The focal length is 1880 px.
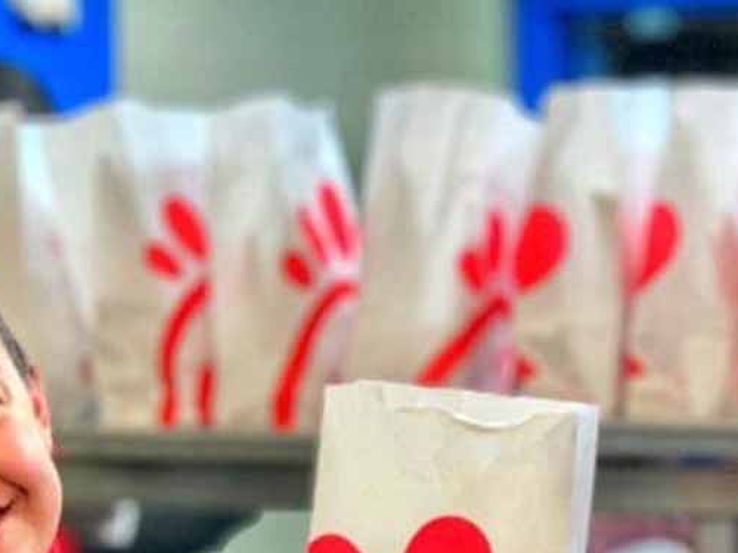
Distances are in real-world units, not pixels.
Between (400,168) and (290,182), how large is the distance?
14cm

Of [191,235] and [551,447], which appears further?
[191,235]

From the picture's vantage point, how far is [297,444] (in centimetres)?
191

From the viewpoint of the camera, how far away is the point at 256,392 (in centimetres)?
201

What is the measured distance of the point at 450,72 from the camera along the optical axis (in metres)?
5.10

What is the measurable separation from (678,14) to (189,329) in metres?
3.12

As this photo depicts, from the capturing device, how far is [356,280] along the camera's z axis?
2038 millimetres

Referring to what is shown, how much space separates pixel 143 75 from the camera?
420 centimetres

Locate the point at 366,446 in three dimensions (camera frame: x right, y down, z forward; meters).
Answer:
(0.00, 0.11, 1.23)

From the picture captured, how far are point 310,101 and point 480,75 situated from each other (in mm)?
590

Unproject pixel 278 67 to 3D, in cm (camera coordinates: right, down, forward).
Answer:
(-22, -51, 466)

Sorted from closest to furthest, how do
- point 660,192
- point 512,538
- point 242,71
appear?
point 512,538
point 660,192
point 242,71

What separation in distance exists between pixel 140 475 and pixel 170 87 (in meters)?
2.34

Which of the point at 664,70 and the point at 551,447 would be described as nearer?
the point at 551,447

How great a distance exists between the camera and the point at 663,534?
2153 mm

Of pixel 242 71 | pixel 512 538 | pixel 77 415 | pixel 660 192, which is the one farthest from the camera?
pixel 242 71

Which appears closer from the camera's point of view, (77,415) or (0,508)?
(0,508)

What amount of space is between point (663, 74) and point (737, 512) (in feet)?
11.3

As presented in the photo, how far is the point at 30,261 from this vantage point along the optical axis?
2129mm

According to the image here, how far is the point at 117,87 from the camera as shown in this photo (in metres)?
4.09

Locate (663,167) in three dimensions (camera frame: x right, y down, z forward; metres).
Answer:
(0.29, -0.11, 1.82)

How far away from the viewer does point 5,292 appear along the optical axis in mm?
2130

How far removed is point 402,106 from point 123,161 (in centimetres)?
31
